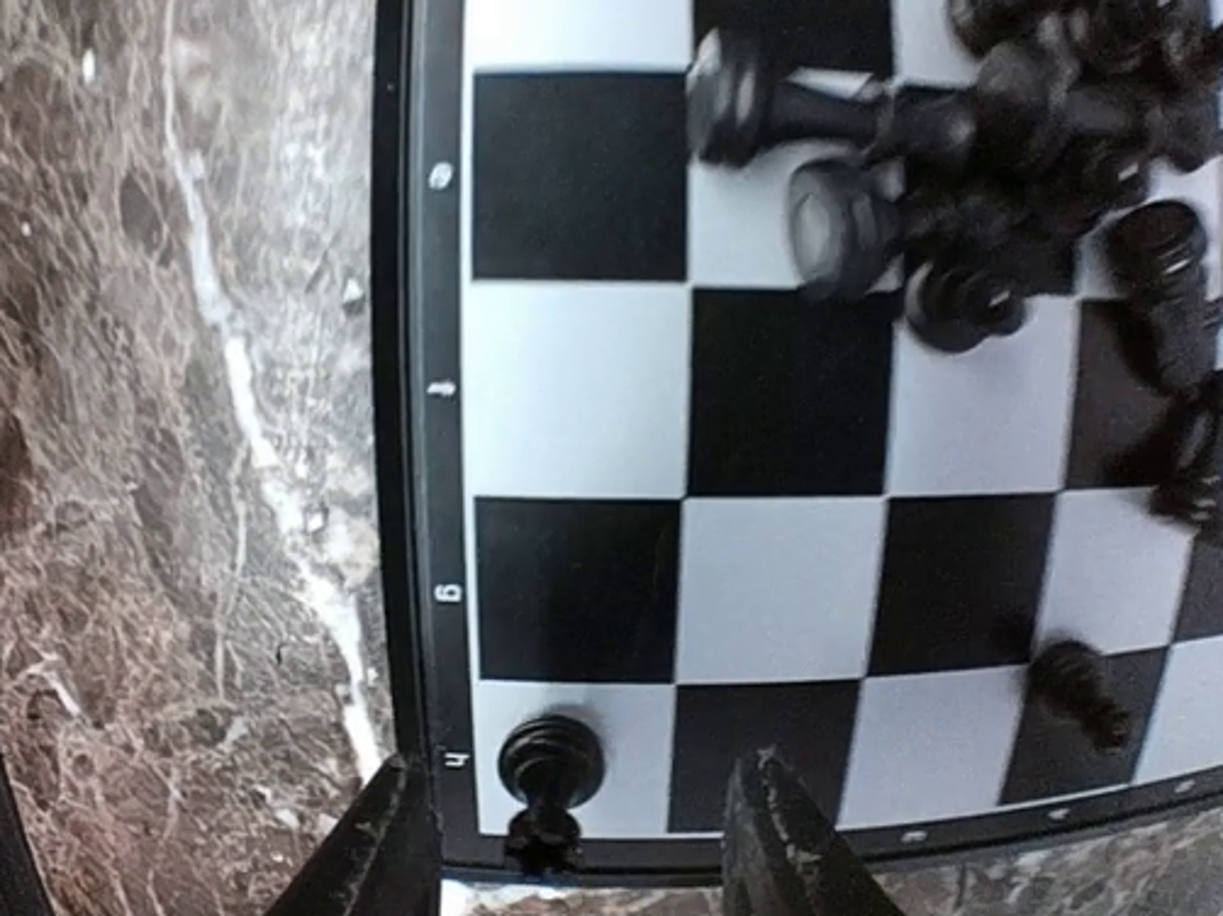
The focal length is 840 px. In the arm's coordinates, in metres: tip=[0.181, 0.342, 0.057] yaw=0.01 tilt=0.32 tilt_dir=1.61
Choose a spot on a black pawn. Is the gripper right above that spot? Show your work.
Black pawn: at (549, 758)
Where the gripper would land: (585, 669)
Offset right in the picture ≈ -0.006 m
Offset up in the picture ≈ -0.012 m
Picture right, in the arm's axes = (cos(yaw), sin(yaw)) = (cos(0.01), sin(0.01)) = (1.000, 0.010)
Picture up, in the arm's axes = (-sin(yaw), cos(yaw)) = (-0.010, 1.000)
Move = offset right × picture right + offset up × picture up = -0.006 × (1.000, 0.010) + (-0.012) × (-0.010, 1.000) = (-0.006, -0.012) m
New position = tip + move = (0.181, 0.342) + (-0.006, -0.012) = (0.175, 0.330) m
Distance to move = √((-0.006)² + (-0.012)²) = 0.013 m
Lined up (within 0.02 m)? 0.013 < 0.02, so yes
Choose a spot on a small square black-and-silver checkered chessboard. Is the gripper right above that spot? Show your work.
Small square black-and-silver checkered chessboard: at (761, 520)
Where the gripper would land: (585, 669)
Offset right in the picture ≈ 0.026 m
Offset up in the picture ≈ 0.026 m
Picture right, in the arm's axes = (cos(yaw), sin(yaw)) = (cos(0.01), sin(0.01)) = (1.000, 0.010)
Picture up, in the arm's axes = (-sin(yaw), cos(yaw)) = (-0.010, 1.000)
Move = offset right × picture right + offset up × picture up = 0.026 × (1.000, 0.010) + 0.026 × (-0.010, 1.000) = (0.026, 0.026) m
New position = tip + move = (0.181, 0.342) + (0.026, 0.026) = (0.207, 0.368) m
Distance to move = √(0.026² + 0.026²) = 0.037 m
Lined up (within 0.02 m)? 0.037 ≥ 0.02, so no
